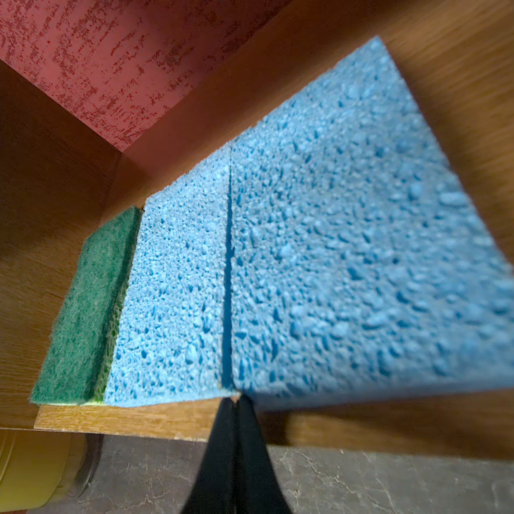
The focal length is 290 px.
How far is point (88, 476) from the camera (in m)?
0.399
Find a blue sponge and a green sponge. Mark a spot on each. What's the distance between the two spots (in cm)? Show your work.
Blue sponge: pixel (383, 306), depth ≈ 7.4 cm
Green sponge: pixel (72, 379), depth ≈ 15.5 cm
Difference in the image plane ≈ 13.5 cm
Depth difference = 15.5 - 7.4 = 8.1 cm
Straight-line distance = √(difference in the image plane² + depth difference²) = √(13.5² + 8.1²) = 15.7 cm
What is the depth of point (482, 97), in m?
0.092
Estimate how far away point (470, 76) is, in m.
0.097
